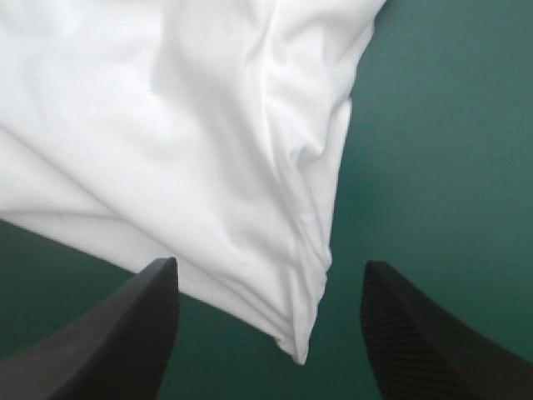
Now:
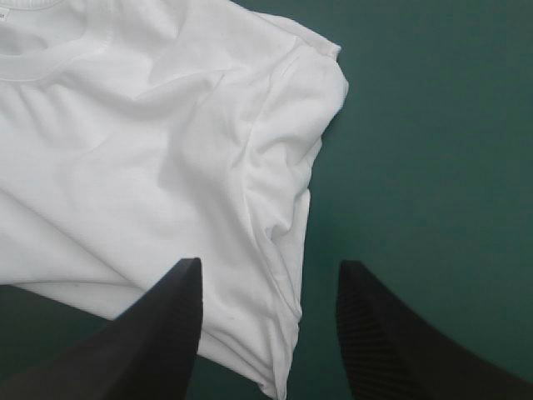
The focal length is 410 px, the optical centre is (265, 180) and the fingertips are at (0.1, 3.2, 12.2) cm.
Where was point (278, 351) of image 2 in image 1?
[300, 304]
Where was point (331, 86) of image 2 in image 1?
out of view
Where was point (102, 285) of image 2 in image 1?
[90, 218]
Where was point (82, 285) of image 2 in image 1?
[68, 217]
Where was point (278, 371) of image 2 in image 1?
[299, 326]
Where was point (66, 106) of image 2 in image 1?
out of view
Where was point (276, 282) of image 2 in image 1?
[300, 223]
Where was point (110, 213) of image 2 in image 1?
[93, 131]
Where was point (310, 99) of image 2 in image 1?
out of view
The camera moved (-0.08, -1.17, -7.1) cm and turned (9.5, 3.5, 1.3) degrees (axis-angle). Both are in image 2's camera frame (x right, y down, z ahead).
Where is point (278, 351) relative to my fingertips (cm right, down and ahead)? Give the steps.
Match in image 1: (300, 304)
Lens distortion: small
With the camera's turn undone = (300, 304) rotated by (-9.5, -3.5, -1.3) degrees = (280, 382)
Disparity in y = 382 − 351 = 31 px
Pixels from centre = 382 − 180 = 202 px
Depth = (focal length × move down − pixels from centre × move ahead) / disparity = (410 × (-1.17) − 202 × (-7.1)) / 31 = (-479.7 − (-1434.2)) / 31 = 954.5 / 31 = 30.8 cm
Right of the camera ≈ 0.9 cm
Down from the camera ≈ 12.7 cm
Offset = (right, down, depth) − fingertips = (0.9, 12.7, 30.8) − (0.1, 3.2, 12.2) = (0.8, 9.5, 18.6) cm
If I closed now, would that point be between the fingertips? no
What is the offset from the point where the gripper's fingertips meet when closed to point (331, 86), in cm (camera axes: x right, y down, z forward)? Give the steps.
Match in image 1: out of view, so can't triangulate
Depth ≈ 31.0 cm
Right of the camera = (x − centre x) × depth / focal length = (331 − 265) × 31.0 / 410 = 5.0 cm
Down from the camera = (y − centre y) × depth / focal length = (86 − 180) × 31.0 / 410 = -7.1 cm
Offset = (right, down, depth) − fingertips = (5.0, -7.1, 31.0) − (0.1, 3.2, 12.2) = (4.9, -10.3, 18.8) cm
If I closed now, would that point be between the fingertips? no
